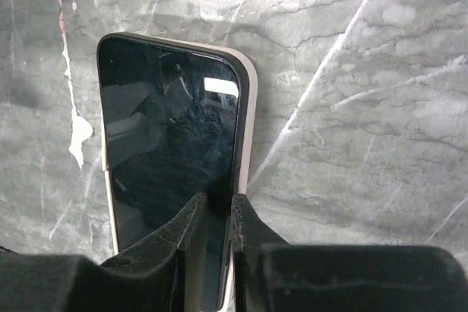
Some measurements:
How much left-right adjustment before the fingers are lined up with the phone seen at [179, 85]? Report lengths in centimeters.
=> Looks like 1.6 centimeters left.
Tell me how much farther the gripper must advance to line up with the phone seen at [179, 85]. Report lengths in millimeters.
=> About 24 millimeters, forward only.
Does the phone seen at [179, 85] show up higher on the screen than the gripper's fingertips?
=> Yes.
